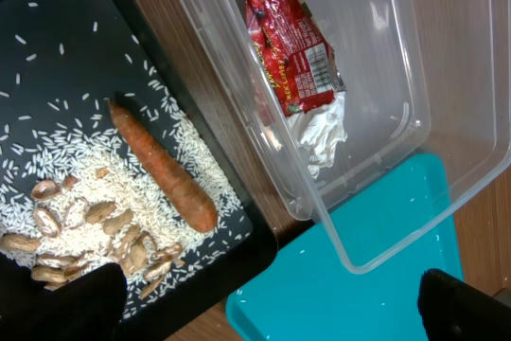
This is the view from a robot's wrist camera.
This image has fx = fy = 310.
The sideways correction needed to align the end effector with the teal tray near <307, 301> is 1.6 inches right.
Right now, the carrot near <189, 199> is 6.5 inches from the gripper tips.
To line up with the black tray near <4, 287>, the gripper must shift left.
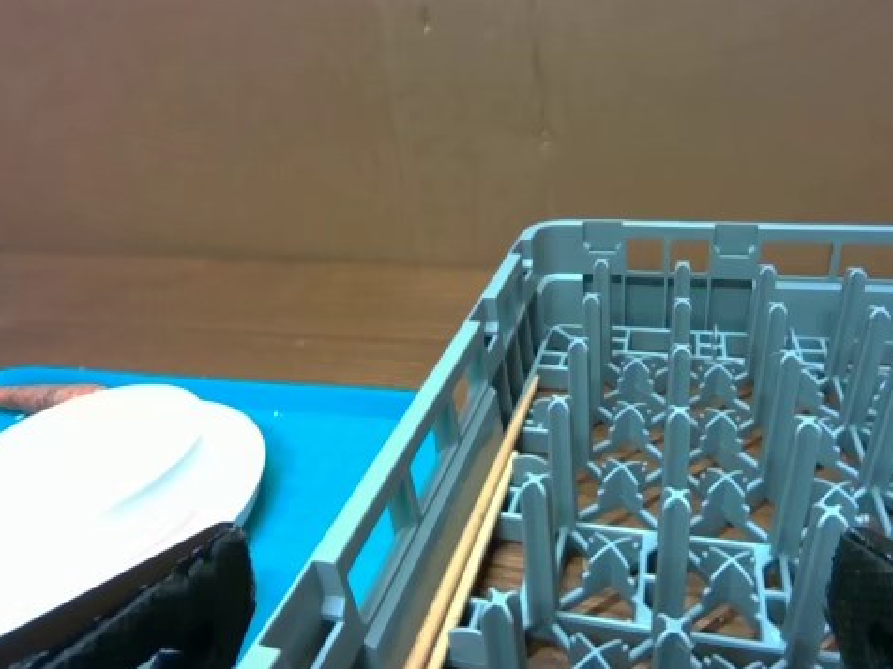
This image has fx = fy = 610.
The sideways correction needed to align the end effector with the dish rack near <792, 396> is 4.9 inches right.
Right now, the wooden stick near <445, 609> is 7.3 inches from the gripper tips.
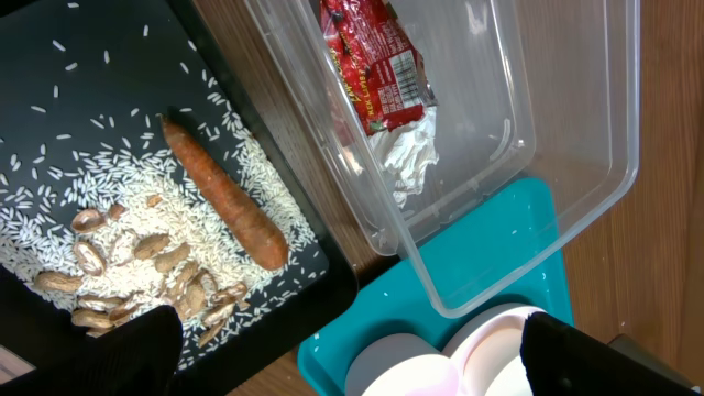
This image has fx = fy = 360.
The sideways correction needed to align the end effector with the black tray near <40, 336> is 7.9 inches left.
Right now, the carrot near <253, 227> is 6.5 inches from the gripper tips.
